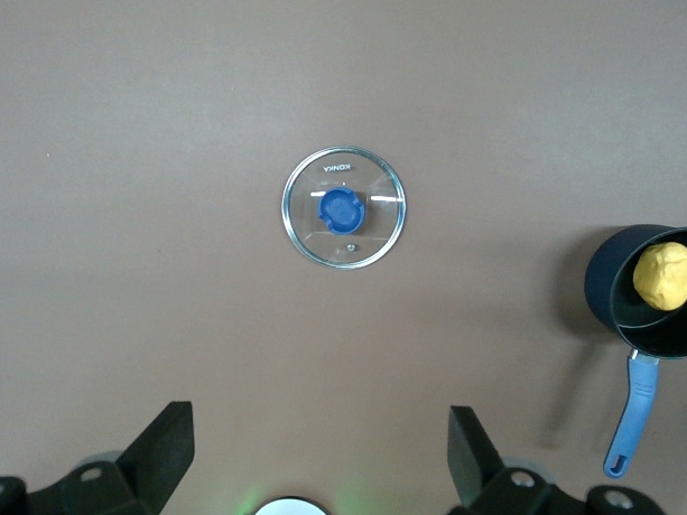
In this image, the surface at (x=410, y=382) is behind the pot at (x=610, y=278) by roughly 119 mm.
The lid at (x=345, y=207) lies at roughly 563 mm from the camera.
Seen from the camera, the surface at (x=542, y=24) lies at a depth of 558 mm.
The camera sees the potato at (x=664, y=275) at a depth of 551 mm.
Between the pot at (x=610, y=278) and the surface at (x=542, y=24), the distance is 338 mm.
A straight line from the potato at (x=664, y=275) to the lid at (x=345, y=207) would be 421 mm long.
